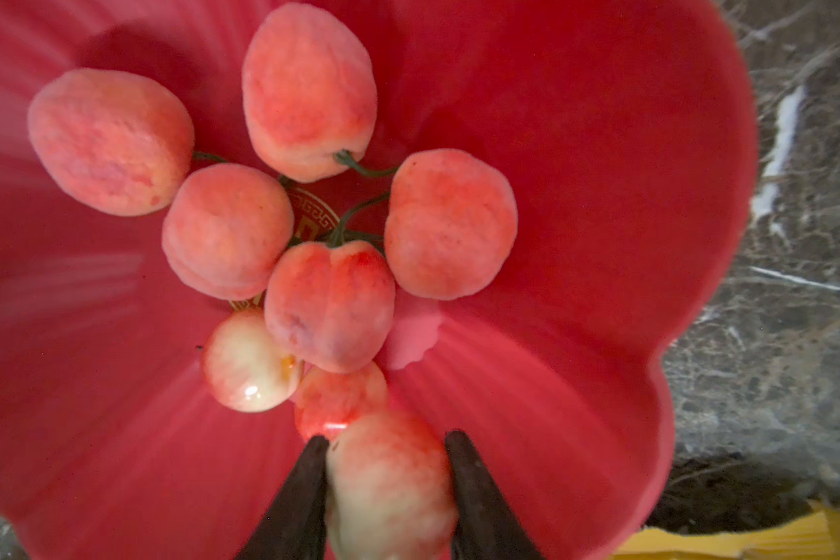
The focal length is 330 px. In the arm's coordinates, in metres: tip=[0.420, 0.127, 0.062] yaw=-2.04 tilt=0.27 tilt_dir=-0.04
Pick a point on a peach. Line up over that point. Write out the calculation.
Peach: pixel (387, 485)
Spot straight below the gripper: (389, 452)
Error right in the picture ~ 0.002 m
Error up in the picture ~ 0.012 m (measured in the arm's xy plane; from this camera angle, the point appears below the landing spot)
Picture right, in the arm's axes = (cos(yaw), sin(yaw)) = (cos(-2.04), sin(-2.04)) = (-0.452, -0.892)
Picture up, in the arm's axes = (-sin(yaw), cos(yaw)) = (0.892, -0.452)
Move = error right * picture right + error up * picture up = 0.002 * (-0.452, -0.892) + 0.012 * (0.892, -0.452) = (0.010, -0.007) m
Target = tip + move = (0.420, 0.127) + (0.010, -0.007) = (0.430, 0.120) m
Length of the move = sqrt(0.010**2 + (-0.007)**2) = 0.012 m
Lined up to begin with (within 0.02 m)? 0.012 < 0.02, so yes
